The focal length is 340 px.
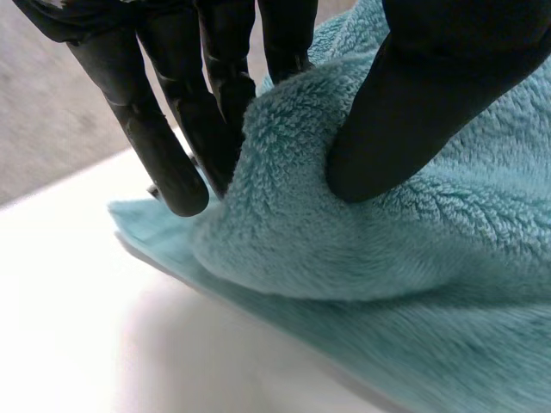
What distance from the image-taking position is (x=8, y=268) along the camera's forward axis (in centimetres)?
38.4

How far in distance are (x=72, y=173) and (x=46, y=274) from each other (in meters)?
0.272

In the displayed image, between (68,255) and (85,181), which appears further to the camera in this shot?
(85,181)

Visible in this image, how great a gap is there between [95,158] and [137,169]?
101 mm

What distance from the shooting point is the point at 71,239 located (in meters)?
0.417

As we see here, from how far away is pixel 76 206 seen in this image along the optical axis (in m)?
0.484

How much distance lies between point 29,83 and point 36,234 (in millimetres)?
256

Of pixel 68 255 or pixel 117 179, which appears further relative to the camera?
pixel 117 179

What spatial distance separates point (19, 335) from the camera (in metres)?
0.302

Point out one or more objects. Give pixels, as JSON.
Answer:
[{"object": "towel", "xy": [344, 249]}]

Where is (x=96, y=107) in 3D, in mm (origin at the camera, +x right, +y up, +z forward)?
(-321, 182, 600)

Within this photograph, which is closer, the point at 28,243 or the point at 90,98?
the point at 28,243

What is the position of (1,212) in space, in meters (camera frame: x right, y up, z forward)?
(-0.406, -0.005, 0.494)

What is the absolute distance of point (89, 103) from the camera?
59.1 centimetres

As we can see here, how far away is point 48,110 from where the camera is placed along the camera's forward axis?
0.545 m

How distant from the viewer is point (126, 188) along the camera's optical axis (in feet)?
1.679

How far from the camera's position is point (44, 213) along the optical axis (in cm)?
47.7

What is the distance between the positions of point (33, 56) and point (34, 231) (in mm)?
287
